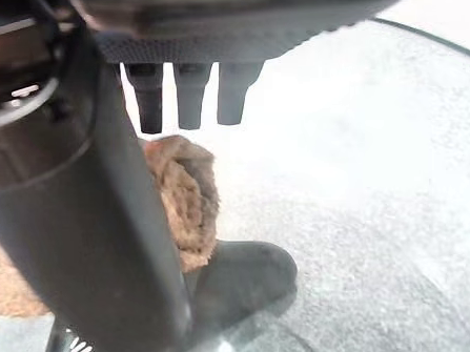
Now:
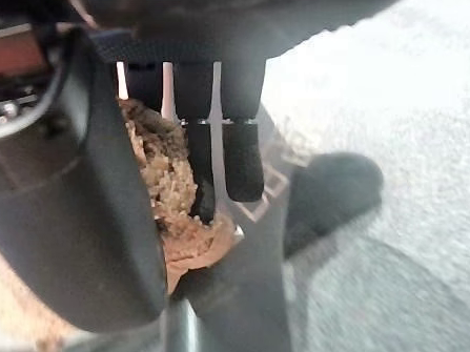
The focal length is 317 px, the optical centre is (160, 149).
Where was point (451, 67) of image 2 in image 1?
[368, 176]
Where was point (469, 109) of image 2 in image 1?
[377, 217]
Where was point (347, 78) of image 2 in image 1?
[286, 168]
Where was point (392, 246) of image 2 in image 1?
[301, 336]
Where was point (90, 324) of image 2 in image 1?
on the gripper
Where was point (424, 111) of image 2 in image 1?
[341, 212]
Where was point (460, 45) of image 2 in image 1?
[377, 157]
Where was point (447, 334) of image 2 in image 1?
out of view
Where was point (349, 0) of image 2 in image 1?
on the gripper
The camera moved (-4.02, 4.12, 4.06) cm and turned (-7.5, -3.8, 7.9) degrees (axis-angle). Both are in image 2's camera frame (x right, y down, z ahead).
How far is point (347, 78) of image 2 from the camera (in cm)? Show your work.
Match in image 1: (286, 168)
Lens distortion: small
Without the rotation = (286, 168) rotated by (7.5, 3.8, -7.9) degrees = (310, 107)
Parallax in x = 310 - 347 = -37 px
Pixels from centre = 310 - 160 = 150 px
Depth = (focal length * move right - pixels from centre * move ahead) / parallax = (317 * (-4.02) - 150 * 4.06) / (-37) = (-1274.34 - 609) / (-37) = -1883.34 / (-37) = 50.9 cm
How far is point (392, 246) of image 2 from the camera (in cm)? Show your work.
Match in image 1: (301, 336)
Lens distortion: small
Without the rotation = (301, 336) rotated by (7.5, 3.8, -7.9) degrees = (338, 268)
Parallax in x = 338 - 392 = -54 px
Pixels from centre = 338 - 160 = 178 px
Depth = (focal length * move right - pixels from centre * move ahead) / parallax = (317 * (-4.02) - 178 * 4.06) / (-54) = (-1274.34 - 722.68) / (-54) = -1997.02 / (-54) = 37.0 cm
